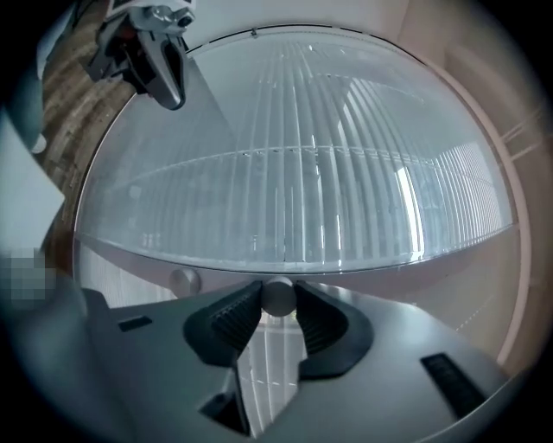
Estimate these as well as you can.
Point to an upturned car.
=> I can't answer that: there isn't an upturned car in the photo.
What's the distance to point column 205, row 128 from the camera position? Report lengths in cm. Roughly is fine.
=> 19 centimetres
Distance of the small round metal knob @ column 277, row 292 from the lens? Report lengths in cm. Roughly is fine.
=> 10 centimetres
